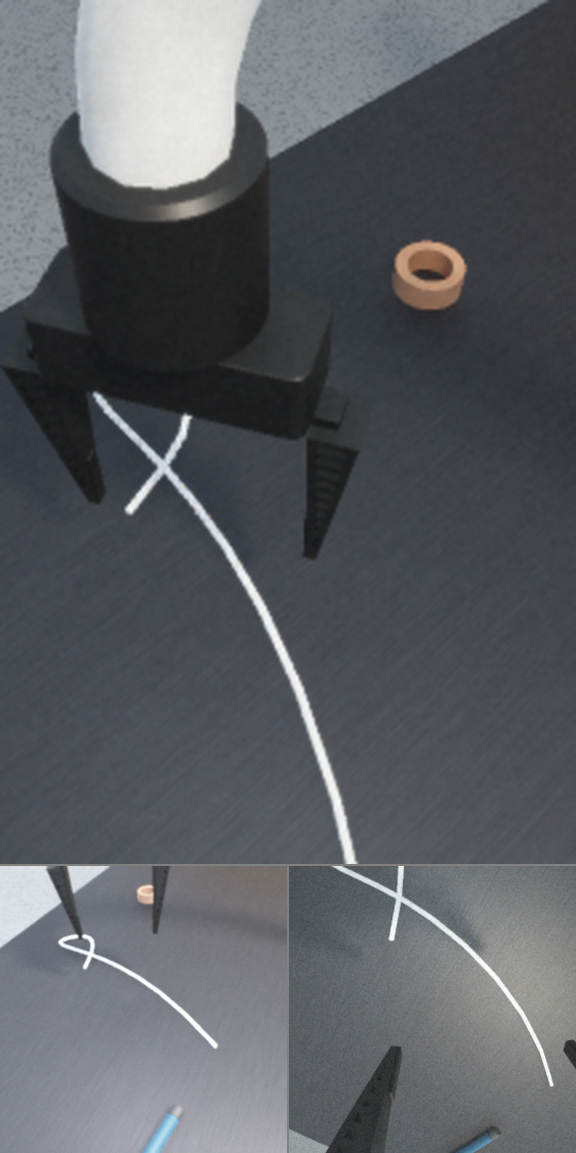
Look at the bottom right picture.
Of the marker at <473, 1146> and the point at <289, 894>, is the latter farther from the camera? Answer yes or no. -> No.
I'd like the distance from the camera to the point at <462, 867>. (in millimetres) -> Around 169 mm.
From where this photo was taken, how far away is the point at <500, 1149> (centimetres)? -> It's about 35.5 cm away.
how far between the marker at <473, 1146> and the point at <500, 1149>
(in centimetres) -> 7.1 cm
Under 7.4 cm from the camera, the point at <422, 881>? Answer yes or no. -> No.
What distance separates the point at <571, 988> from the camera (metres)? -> Close to 0.218 m.
